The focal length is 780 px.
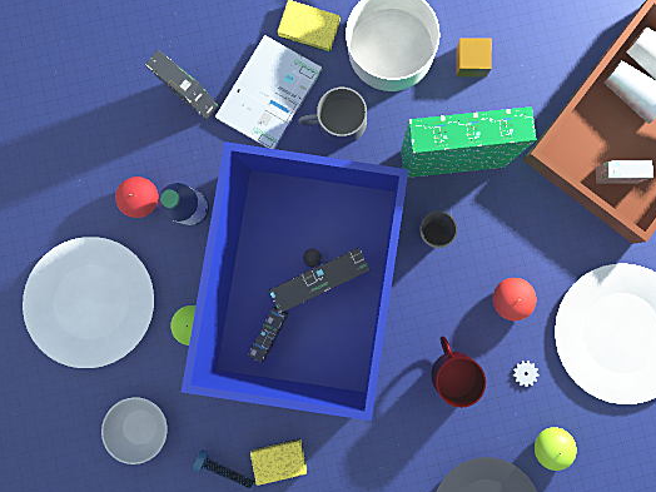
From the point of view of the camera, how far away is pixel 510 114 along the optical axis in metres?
1.18

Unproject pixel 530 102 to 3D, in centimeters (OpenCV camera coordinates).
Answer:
(38.7, -27.6, 146.0)

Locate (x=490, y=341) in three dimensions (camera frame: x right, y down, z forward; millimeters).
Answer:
(301, 177, 1443)

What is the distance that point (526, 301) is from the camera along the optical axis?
1.37 meters

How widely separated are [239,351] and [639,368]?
2.423ft

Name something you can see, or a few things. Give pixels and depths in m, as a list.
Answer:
- book [268, 93]: 1.467 m
- mug [339, 115]: 1.472 m

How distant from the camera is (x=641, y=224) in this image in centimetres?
142.0

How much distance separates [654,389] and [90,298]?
41.34 inches

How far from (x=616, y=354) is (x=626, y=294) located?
113 millimetres

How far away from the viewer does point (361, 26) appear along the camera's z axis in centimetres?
147.9

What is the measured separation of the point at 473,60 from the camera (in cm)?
141.1

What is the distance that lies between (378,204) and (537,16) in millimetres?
480

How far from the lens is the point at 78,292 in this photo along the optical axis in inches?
58.27

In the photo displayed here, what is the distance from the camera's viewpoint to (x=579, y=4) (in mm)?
1464

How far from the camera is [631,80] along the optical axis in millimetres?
1385
